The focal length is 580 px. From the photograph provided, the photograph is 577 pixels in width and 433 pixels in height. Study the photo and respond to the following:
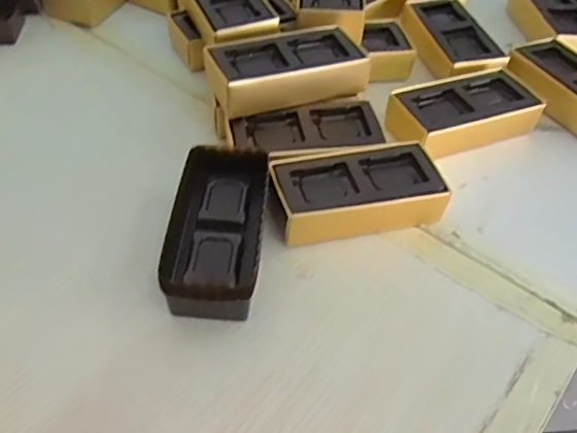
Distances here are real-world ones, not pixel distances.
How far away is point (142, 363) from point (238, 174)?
5.50 inches

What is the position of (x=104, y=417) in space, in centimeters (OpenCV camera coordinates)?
(-10.0, 10.9, 31.4)

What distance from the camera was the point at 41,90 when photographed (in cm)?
50.1

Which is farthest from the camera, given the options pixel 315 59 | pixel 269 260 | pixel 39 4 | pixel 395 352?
pixel 39 4

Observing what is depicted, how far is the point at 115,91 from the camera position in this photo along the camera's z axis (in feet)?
1.654

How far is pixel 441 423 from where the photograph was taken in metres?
0.315

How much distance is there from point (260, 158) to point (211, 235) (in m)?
0.065

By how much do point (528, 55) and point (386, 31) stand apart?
0.126 m

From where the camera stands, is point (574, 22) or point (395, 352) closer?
point (395, 352)

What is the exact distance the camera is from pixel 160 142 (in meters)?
0.461

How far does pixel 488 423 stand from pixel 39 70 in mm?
462

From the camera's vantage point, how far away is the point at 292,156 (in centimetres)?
40.8

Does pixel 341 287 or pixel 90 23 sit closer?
pixel 341 287

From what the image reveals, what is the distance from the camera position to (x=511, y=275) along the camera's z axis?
38.4 cm

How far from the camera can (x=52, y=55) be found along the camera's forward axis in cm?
54.2

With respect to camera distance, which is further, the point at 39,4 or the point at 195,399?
the point at 39,4

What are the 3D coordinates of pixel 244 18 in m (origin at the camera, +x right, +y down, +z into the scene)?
(-0.037, -0.166, 0.483)

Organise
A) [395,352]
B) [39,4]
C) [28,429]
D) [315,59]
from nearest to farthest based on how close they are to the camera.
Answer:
[28,429] → [395,352] → [315,59] → [39,4]

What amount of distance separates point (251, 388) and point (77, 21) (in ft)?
1.375

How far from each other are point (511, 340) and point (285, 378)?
0.140 m

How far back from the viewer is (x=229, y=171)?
399 millimetres

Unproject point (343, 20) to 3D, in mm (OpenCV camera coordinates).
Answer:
(46, -163, 481)

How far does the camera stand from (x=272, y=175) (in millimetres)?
396
